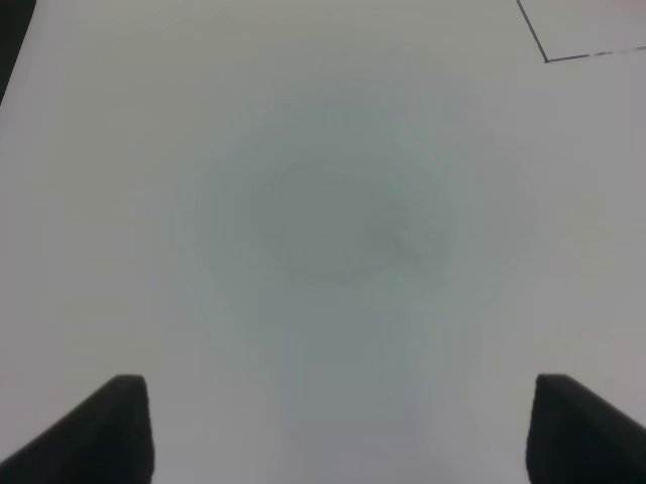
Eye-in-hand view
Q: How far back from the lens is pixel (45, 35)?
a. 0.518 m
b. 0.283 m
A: a. 0.518 m
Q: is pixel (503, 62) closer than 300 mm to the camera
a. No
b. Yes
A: a. No
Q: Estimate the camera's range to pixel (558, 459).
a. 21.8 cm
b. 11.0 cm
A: b. 11.0 cm
